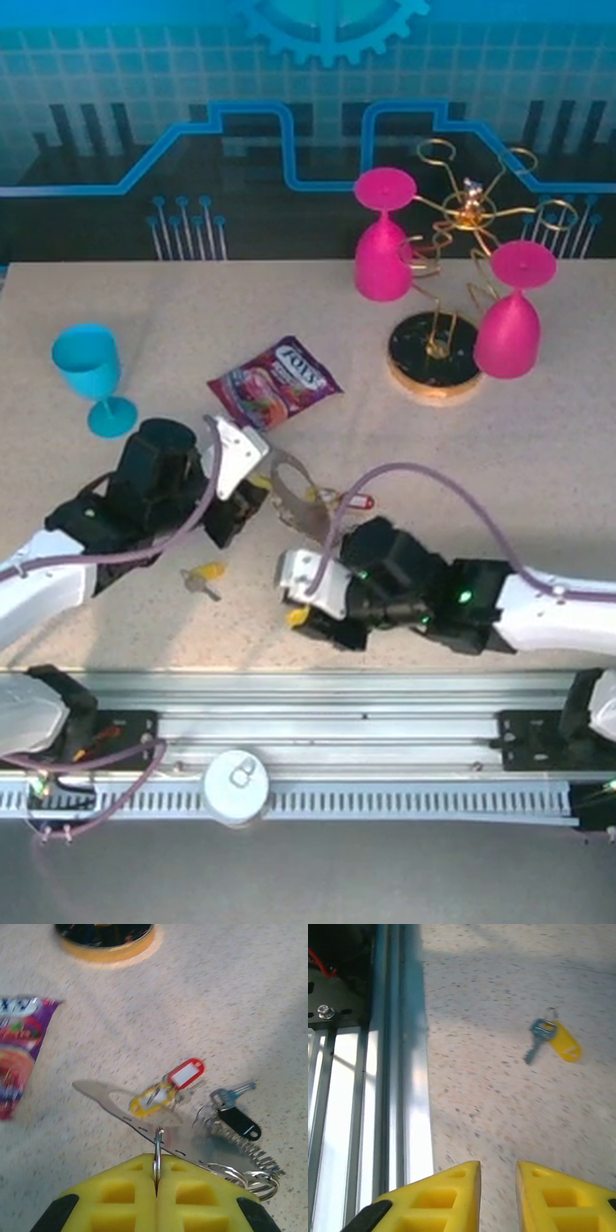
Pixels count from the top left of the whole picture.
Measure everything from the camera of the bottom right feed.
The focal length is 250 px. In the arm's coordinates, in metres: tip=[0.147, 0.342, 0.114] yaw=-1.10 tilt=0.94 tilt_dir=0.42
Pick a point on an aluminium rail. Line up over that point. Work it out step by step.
Aluminium rail: pixel (385, 1084)
Where the gripper would land: (489, 1191)
Error right in the picture ≈ -0.092 m
Error up in the picture ≈ 0.085 m
Picture right, in the arm's axes = (cos(yaw), sin(yaw)) = (cos(-1.10), sin(-1.10)) = (0.454, -0.891)
Picture up, in the arm's axes = (-sin(yaw), cos(yaw)) = (0.891, 0.454)
Move = error right × picture right + error up × picture up = -0.092 × (0.454, -0.891) + 0.085 × (0.891, 0.454) = (0.034, 0.121) m
Goal = tip + move = (0.147, 0.342) + (0.034, 0.121) = (0.181, 0.463) m
Distance to move = √(0.034² + 0.121²) = 0.126 m
Lined up before moving (within 0.02 m)? 0.126 ≥ 0.02, so no
